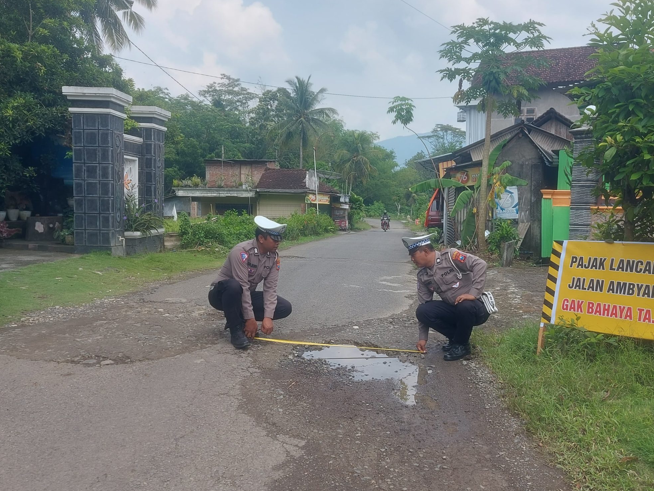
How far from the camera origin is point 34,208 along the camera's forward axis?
56.1ft

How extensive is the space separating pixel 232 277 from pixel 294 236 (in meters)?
21.3

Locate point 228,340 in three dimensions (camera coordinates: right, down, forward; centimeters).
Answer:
(-108, 105, 642)

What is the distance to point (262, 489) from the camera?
3.21 meters

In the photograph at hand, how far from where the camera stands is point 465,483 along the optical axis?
332 centimetres

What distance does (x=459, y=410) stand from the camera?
14.7 ft

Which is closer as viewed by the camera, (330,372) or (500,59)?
(330,372)

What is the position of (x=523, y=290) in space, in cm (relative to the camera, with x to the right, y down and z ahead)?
(351, 80, 1005)

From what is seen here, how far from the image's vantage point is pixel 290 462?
11.6 feet

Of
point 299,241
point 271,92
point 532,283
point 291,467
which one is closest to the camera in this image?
point 291,467

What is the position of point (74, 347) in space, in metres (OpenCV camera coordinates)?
(-2.57, 1.04, 6.03)

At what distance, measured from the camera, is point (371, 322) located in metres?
7.61

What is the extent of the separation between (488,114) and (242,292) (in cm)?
1181

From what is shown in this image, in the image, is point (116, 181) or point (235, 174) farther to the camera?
point (235, 174)

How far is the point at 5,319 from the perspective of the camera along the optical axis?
721 cm

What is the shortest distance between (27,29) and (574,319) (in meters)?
15.4

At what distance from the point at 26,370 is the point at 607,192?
5.61 meters

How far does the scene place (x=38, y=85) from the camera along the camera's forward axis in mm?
14885

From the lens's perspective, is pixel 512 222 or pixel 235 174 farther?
pixel 235 174

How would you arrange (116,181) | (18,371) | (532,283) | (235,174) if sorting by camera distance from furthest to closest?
(235,174) > (116,181) > (532,283) > (18,371)

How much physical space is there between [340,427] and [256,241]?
8.41 ft

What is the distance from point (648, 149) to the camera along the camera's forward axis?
189 inches

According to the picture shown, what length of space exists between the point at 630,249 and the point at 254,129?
49.1 meters
